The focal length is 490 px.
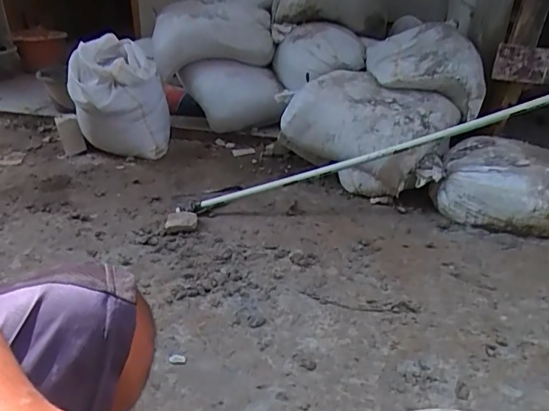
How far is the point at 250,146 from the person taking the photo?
1.867m

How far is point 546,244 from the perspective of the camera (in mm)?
1188

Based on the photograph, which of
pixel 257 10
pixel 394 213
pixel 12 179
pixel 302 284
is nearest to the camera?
pixel 302 284

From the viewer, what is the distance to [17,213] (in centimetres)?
142.5

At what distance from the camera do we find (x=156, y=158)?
5.717 ft

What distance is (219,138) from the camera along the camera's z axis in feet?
6.200

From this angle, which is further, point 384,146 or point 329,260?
point 384,146

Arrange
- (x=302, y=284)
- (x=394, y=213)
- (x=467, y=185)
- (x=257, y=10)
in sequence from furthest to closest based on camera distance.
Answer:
1. (x=257, y=10)
2. (x=394, y=213)
3. (x=467, y=185)
4. (x=302, y=284)

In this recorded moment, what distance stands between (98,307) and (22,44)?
8.689 ft

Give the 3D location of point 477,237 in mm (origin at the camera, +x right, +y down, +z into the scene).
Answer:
(511, 81, 1245)

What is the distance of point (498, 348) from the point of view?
911 millimetres

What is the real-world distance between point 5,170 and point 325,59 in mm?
1176

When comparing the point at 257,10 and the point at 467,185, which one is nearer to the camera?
the point at 467,185

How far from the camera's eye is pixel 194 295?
3.487 ft

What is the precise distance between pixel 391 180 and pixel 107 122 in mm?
1013

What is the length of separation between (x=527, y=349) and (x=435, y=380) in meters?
0.204

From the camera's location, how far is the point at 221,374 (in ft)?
2.866

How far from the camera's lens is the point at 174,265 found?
118.9 centimetres

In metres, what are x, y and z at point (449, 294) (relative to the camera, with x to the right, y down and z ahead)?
(0.374, 0.190, 1.051)

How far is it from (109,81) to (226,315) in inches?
41.05

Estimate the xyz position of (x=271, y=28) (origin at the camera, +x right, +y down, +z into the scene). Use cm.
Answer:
(-1.2, -71.2, 198.7)

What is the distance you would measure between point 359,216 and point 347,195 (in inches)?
5.27

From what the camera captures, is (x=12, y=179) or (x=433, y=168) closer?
(x=433, y=168)
